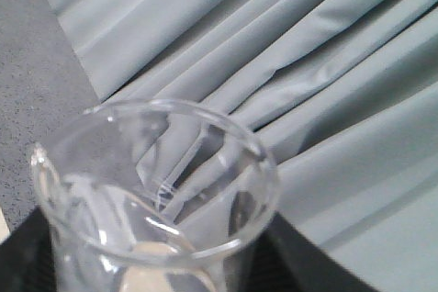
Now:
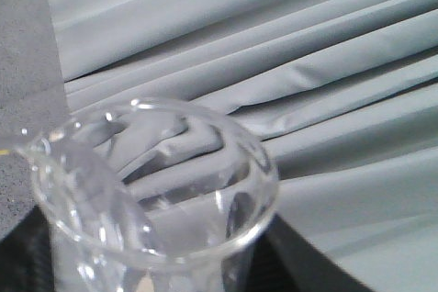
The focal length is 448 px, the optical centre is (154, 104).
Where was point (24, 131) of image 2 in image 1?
hidden
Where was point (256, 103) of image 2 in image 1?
[290, 63]
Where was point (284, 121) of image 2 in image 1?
[325, 71]
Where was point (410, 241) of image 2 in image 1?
out of view
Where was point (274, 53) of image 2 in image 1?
[292, 8]
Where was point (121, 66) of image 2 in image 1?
[149, 70]
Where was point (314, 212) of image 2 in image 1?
[385, 153]
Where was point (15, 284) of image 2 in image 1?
on the gripper
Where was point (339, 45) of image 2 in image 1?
out of view
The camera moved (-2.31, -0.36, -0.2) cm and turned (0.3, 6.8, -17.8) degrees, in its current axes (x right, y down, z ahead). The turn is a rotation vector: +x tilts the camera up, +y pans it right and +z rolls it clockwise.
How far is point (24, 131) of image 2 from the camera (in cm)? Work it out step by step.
Match in image 1: hidden, so can't triangulate
Estimated depth ≈ 51.2 cm
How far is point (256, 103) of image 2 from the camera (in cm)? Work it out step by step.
Match in image 1: (290, 63)
Lens distortion: small
With the camera's turn undone = (290, 63) rotated by (-0.3, -6.8, 17.8) degrees = (240, 101)
Parallax in x = 240 − 256 = -16 px
Pixels from centre = 240 − 154 = 86 px
Depth = (focal length × move right − pixels from centre × move ahead) ÷ parallax = (448 × (-2.31) − 86 × (-0.2)) ÷ (-16) = (-1034.88 − (-17.2)) ÷ (-16) = -1017.68 ÷ (-16) = 63.6 cm
